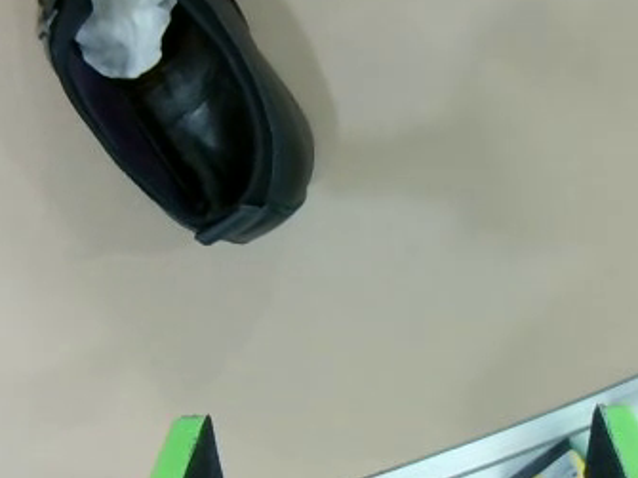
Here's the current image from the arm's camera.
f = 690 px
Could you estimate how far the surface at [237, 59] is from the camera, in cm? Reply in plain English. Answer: It's 24.6 cm away.
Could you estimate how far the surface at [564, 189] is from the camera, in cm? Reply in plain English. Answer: It's 33.0 cm away.
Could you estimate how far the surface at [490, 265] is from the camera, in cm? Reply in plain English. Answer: It's 34.7 cm away.
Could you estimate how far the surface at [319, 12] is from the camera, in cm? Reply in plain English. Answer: It's 31.6 cm away.
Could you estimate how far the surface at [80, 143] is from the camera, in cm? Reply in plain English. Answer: It's 34.9 cm away.
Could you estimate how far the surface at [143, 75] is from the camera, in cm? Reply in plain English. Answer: It's 29.0 cm away.
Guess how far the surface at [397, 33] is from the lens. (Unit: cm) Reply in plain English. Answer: 31.6 cm.
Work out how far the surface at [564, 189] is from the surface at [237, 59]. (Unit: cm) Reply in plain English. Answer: Just about 17.9 cm.
